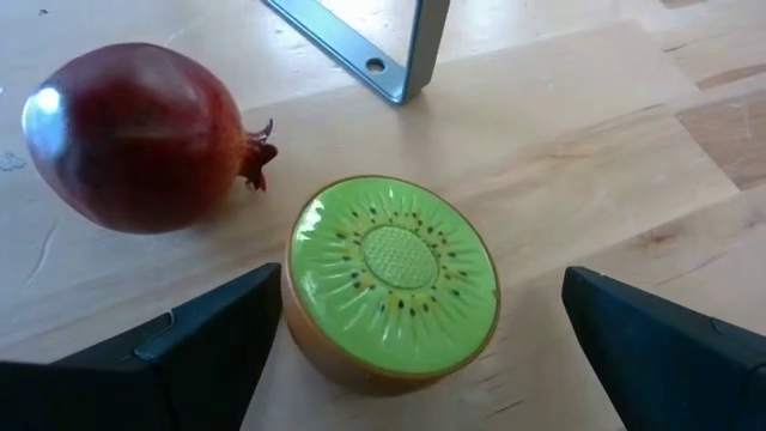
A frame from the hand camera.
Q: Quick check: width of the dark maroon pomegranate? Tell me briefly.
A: Roughly 46 mm.
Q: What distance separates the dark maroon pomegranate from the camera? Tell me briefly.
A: Around 83 mm.
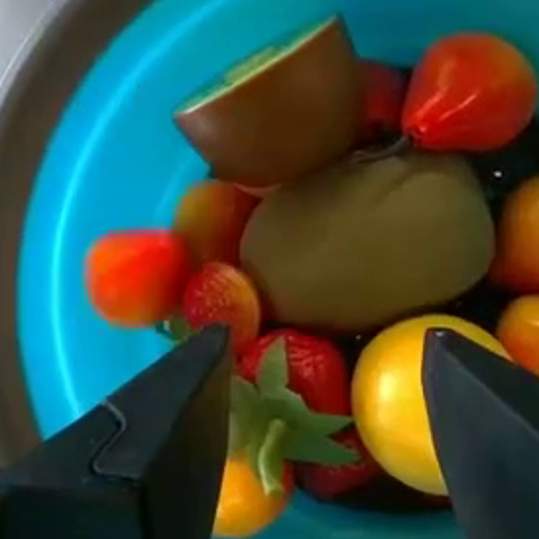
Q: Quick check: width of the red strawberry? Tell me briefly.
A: Roughly 31 mm.
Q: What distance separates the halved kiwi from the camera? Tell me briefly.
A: Around 147 mm.
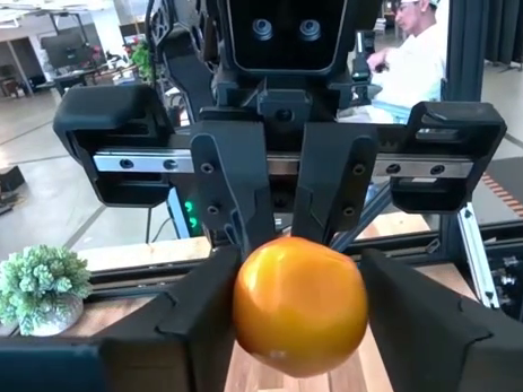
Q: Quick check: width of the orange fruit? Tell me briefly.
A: Roughly 32 mm.
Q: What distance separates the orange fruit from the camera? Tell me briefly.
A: Around 78 mm.
